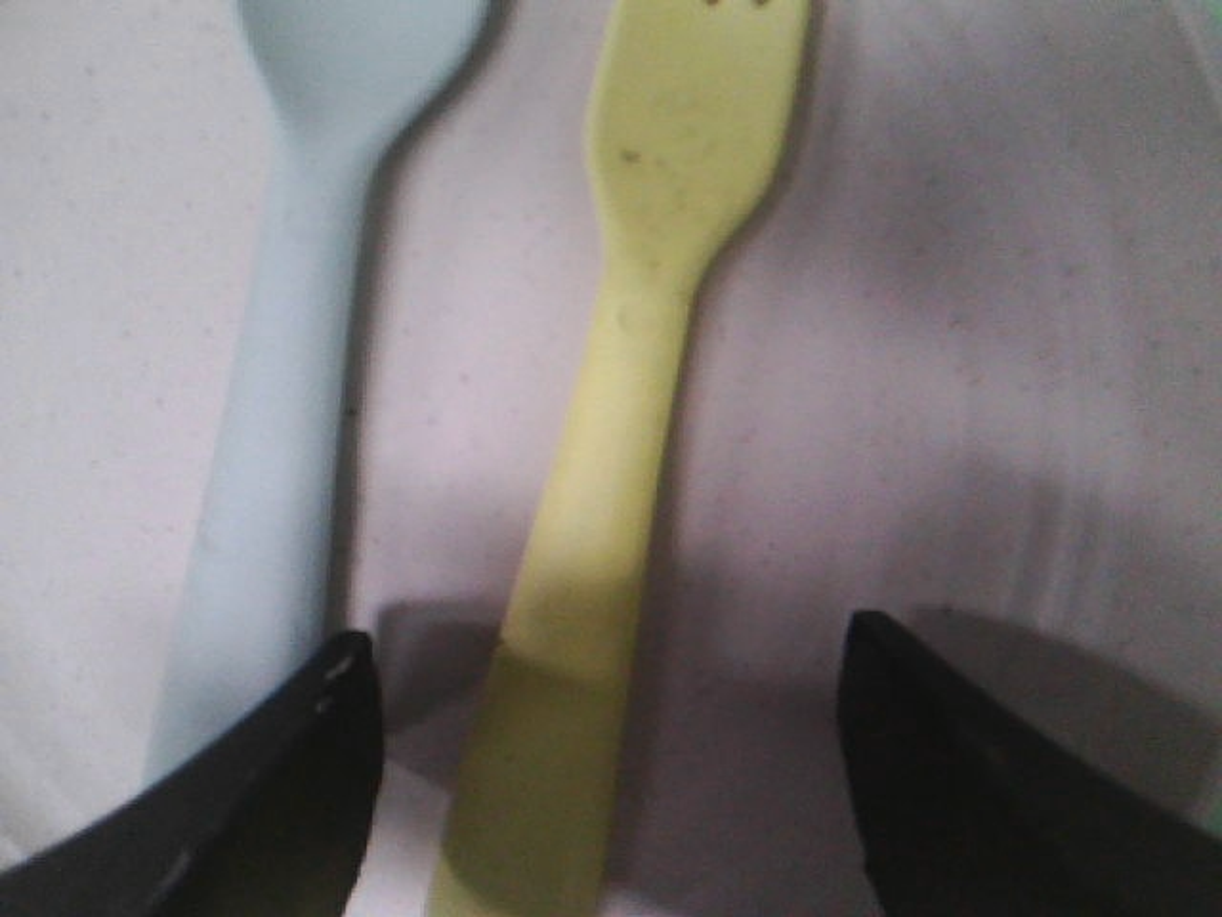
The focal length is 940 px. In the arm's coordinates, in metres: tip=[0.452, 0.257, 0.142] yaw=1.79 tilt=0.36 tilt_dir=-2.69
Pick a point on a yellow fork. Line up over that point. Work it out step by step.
Yellow fork: pixel (697, 75)
Spot straight below the gripper: (630, 688)
Error right in the image ≈ 0.010 m
Error up in the image ≈ 0.078 m
Image right, in the arm's axes = (cos(yaw), sin(yaw)) = (cos(1.79), sin(1.79)) = (-0.217, 0.976)
Image up, in the arm's axes = (-sin(yaw), cos(yaw)) = (-0.976, -0.217)
Move = error right * image right + error up * image up = 0.010 * (-0.217, 0.976) + 0.078 * (-0.976, -0.217) = (-0.078, -0.007) m
Goal = tip + move = (0.452, 0.257) + (-0.078, -0.007) = (0.374, 0.250) m
Length of the move = sqrt((-0.078)^2 + (-0.007)^2) = 0.078 m
Lined up before moving (within 0.02 m)? 0.078 >= 0.02, so no
